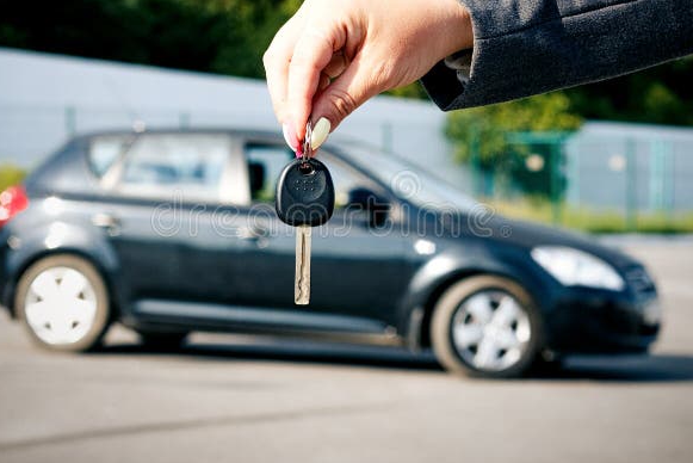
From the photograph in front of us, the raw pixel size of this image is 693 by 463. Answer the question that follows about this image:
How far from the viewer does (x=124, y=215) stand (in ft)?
26.0

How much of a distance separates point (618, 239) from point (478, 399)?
18.5 meters

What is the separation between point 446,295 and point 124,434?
2.63 m

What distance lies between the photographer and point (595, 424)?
5968mm

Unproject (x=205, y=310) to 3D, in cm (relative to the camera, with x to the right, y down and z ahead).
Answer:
(-97, 54, 767)

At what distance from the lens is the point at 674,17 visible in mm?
1437

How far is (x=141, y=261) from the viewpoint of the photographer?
25.6ft

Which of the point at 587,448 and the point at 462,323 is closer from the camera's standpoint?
the point at 587,448

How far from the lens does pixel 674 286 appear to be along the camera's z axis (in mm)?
14071

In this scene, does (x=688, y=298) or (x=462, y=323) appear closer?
(x=462, y=323)

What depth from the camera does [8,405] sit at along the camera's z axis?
6.15 m

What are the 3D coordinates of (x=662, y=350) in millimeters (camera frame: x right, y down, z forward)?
(2434, 913, 8669)

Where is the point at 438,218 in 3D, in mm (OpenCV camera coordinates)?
(619, -85, 7544)

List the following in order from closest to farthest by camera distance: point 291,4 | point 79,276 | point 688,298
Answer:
point 79,276 < point 688,298 < point 291,4

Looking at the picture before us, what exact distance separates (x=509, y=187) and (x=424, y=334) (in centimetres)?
1783

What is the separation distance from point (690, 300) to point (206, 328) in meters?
6.84

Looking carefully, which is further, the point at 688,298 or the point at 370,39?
the point at 688,298

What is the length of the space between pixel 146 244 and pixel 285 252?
3.33 feet

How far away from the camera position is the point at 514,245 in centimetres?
736

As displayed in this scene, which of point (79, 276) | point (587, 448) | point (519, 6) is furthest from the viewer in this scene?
point (79, 276)

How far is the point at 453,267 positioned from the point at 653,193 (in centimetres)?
2273

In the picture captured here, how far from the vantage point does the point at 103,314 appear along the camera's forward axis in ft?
25.9

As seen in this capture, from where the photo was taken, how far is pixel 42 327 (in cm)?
799
